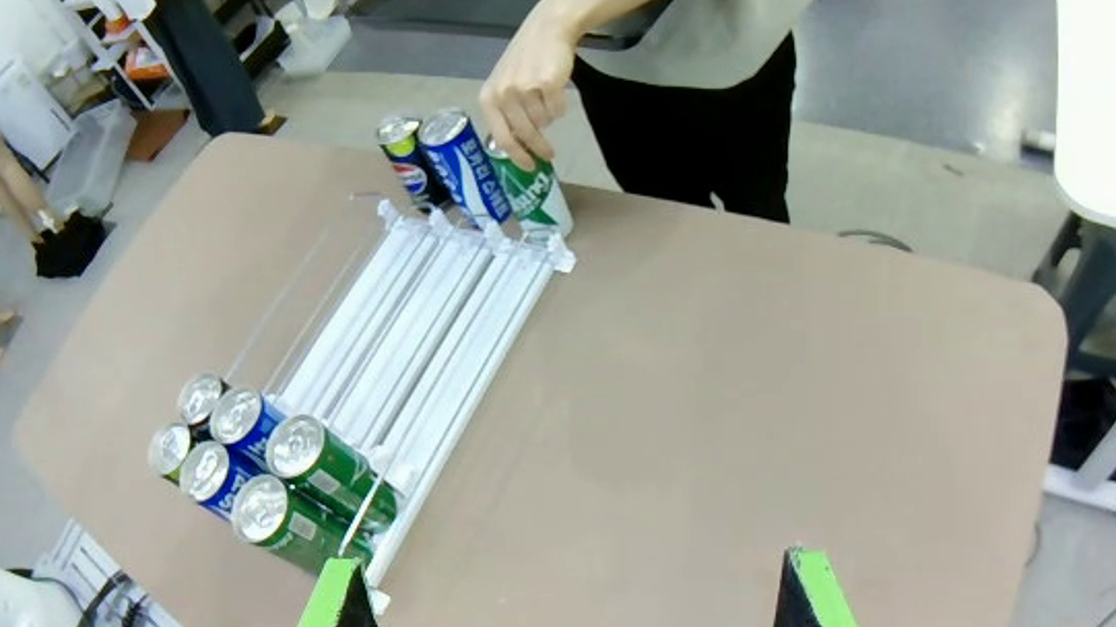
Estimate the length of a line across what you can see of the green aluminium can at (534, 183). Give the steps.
Actual span: about 4.7 cm
Endpoints: (508, 195), (553, 175)
Apparent span = sqrt((553 - 508)^2 + (195 - 175)^2) = 49 px
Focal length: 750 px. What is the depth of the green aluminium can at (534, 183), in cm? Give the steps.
Distance = focal length * actual span / apparent span = 750 * 4.7 / 49 = 71.9 cm
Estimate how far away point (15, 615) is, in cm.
70.8
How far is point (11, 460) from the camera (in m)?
2.120
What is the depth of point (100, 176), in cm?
263.1
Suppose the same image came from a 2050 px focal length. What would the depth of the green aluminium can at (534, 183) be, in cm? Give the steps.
Distance = focal length * actual span / apparent span = 2050 * 4.7 / 49 = 196.6 cm
